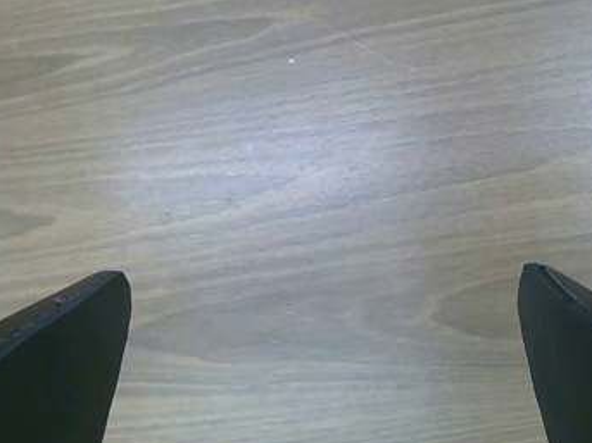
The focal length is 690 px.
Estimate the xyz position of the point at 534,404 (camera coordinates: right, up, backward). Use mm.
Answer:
(100, -77, -283)

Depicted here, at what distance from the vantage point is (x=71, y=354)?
12.1cm

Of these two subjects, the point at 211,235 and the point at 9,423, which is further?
the point at 211,235

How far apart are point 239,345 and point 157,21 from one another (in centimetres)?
16.0

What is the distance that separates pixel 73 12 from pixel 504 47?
8.39 inches

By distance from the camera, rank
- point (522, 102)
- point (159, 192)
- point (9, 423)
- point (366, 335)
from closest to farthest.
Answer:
point (9, 423) < point (522, 102) < point (366, 335) < point (159, 192)

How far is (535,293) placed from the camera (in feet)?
0.442

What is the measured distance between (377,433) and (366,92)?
153 millimetres

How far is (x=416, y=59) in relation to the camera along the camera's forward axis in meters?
0.288

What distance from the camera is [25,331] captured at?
0.354 ft

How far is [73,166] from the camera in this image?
35.3 cm

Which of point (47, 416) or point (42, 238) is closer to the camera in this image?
point (47, 416)

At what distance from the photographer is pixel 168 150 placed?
33.4cm

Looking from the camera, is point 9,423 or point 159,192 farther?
point 159,192

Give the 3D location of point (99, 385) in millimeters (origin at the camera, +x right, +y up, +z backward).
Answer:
(-37, -31, -134)

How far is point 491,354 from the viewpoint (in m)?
0.287

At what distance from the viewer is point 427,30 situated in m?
0.286

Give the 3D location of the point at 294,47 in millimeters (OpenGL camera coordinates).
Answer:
(-1, 79, -307)

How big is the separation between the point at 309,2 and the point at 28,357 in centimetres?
23.4

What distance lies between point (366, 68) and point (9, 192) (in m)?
0.202

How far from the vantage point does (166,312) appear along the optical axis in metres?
0.341

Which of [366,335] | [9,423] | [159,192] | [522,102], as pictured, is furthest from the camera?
[159,192]

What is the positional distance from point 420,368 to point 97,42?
0.725ft
